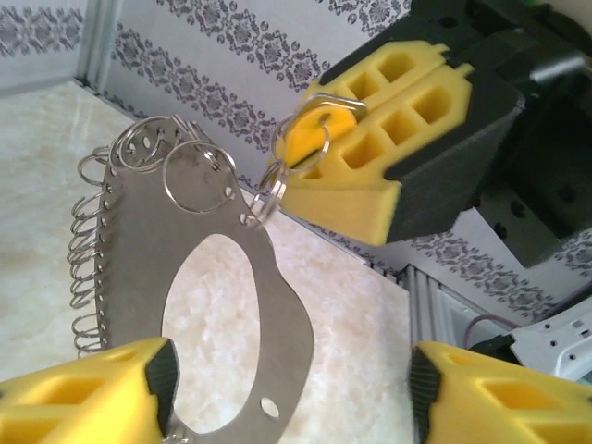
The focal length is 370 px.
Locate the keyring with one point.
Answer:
[95, 242]

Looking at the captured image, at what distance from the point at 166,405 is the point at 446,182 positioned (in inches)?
3.86

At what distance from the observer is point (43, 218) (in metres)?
0.406

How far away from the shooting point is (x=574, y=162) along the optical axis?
10.5 cm

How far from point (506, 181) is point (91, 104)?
66.4 cm

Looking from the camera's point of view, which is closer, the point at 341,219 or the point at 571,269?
the point at 341,219

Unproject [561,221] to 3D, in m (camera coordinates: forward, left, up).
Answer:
(0.114, -0.086, 0.001)

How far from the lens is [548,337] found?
37.1 cm

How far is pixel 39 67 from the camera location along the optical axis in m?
0.593

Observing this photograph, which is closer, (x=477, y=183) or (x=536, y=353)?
(x=477, y=183)

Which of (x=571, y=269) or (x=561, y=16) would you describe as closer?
(x=561, y=16)

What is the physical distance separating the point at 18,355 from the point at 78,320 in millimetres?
53

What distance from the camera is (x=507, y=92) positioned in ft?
0.300

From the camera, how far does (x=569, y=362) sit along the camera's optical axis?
35.4 centimetres

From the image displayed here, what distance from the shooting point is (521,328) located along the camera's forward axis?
39.6 centimetres

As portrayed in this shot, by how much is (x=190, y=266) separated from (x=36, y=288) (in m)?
0.163

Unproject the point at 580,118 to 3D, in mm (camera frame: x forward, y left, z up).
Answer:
(101, -82, 30)

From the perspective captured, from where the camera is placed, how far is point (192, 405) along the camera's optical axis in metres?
0.340
